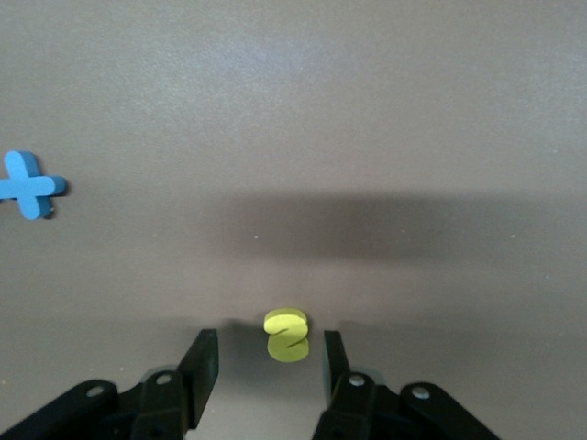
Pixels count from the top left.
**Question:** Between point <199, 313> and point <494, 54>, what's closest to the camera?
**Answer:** point <494, 54>

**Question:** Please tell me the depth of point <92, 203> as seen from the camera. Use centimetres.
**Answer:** 16.2cm

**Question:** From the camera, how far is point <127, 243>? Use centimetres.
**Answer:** 16.5cm

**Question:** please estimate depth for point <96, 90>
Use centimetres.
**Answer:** 15.3cm

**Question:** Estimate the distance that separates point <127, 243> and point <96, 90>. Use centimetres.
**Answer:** 6.9cm

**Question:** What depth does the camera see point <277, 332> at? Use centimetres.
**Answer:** 16.4cm

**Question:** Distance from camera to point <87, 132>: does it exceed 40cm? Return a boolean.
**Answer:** false

